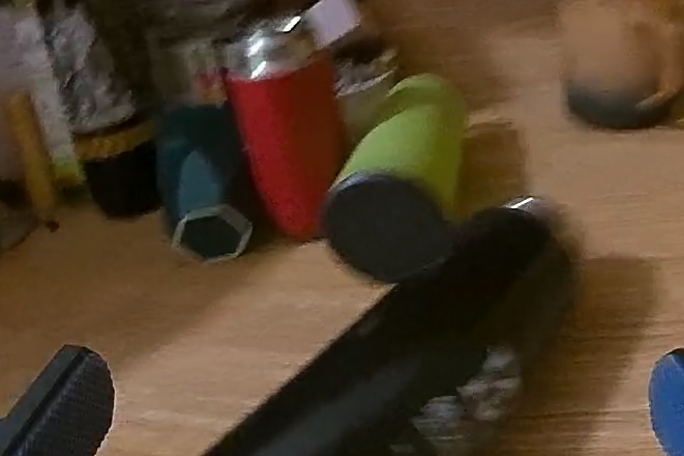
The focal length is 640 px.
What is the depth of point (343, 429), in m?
0.155
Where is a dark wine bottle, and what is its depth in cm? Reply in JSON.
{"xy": [87, 28], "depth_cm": 38.1}
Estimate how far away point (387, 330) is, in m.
0.190
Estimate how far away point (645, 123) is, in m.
0.438
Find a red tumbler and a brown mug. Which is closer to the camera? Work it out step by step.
Red tumbler: pixel (287, 141), depth ≈ 34.7 cm
Brown mug: pixel (619, 48), depth ≈ 41.2 cm
Depths: 34.7 < 41.2
Answer: red tumbler
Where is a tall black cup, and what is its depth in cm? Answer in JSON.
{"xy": [351, 420], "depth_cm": 15.8}
